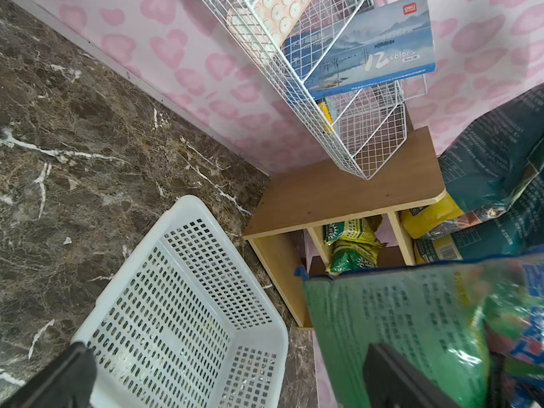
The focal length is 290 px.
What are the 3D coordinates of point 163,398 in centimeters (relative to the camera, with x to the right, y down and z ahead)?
(-16.4, 27.2, 41.7)

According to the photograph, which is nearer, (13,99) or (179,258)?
(13,99)

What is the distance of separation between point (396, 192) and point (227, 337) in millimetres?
408

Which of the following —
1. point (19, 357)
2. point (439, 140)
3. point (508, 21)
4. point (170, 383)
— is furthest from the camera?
point (439, 140)

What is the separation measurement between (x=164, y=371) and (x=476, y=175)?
0.577 m

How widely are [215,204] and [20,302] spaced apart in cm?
37.6

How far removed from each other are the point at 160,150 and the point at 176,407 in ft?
1.316

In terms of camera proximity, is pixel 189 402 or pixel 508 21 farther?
pixel 508 21

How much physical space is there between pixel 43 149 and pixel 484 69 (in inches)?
30.87

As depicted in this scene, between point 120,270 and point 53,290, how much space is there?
0.107m

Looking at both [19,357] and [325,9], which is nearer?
[19,357]

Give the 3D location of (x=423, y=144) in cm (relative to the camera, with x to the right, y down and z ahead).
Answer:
(30.0, -11.4, 62.9)

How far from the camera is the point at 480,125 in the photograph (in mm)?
565

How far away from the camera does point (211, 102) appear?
0.610 metres

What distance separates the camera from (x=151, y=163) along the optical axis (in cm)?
48.8

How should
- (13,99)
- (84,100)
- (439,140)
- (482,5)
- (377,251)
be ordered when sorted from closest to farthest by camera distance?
(13,99) → (84,100) → (482,5) → (377,251) → (439,140)

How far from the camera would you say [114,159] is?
424mm

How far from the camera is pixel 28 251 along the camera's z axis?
0.302 m

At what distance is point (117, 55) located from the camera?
473 mm

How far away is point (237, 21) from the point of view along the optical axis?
0.988 ft

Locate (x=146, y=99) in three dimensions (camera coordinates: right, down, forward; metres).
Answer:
(-0.238, -0.185, 0.507)

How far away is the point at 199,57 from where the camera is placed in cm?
50.3

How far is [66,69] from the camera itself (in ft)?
1.252
